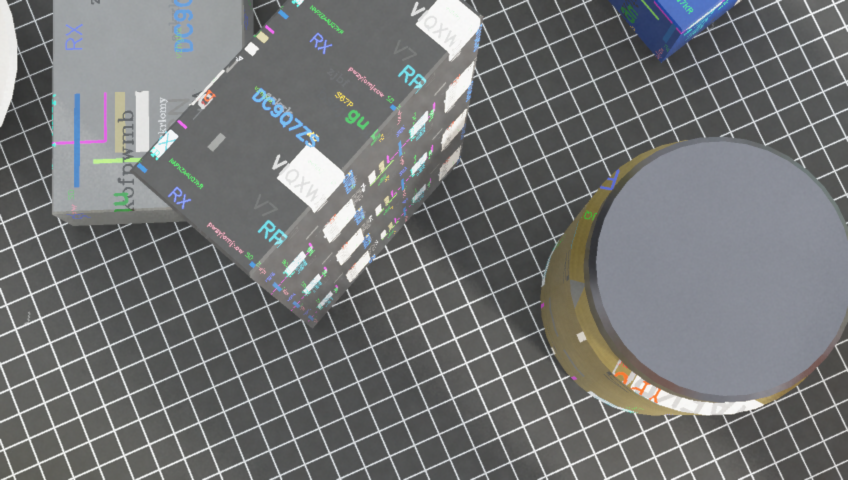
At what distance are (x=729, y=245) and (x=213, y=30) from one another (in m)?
0.214

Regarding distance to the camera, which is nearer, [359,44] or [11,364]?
[359,44]

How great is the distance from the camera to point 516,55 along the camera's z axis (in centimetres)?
48.1

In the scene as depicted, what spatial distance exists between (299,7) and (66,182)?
0.178 metres

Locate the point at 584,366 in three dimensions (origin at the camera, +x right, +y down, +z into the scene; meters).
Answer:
(0.055, 0.043, 0.405)

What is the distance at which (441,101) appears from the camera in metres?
0.340

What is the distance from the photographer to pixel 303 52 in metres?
0.300

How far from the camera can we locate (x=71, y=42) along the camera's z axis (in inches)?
17.74

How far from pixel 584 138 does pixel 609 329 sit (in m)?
0.143

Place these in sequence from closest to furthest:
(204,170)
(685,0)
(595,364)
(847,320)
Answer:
(204,170), (847,320), (595,364), (685,0)

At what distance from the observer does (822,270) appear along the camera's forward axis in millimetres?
352

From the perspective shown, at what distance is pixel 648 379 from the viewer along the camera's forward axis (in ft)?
1.156

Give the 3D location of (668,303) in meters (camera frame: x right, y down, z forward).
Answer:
(0.072, 0.019, 0.350)

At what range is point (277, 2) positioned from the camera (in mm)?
484

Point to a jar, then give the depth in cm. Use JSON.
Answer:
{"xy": [699, 280], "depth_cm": 35.1}

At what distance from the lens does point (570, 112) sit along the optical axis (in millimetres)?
477

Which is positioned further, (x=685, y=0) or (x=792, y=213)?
(x=685, y=0)

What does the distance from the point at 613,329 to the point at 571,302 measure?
0.027m
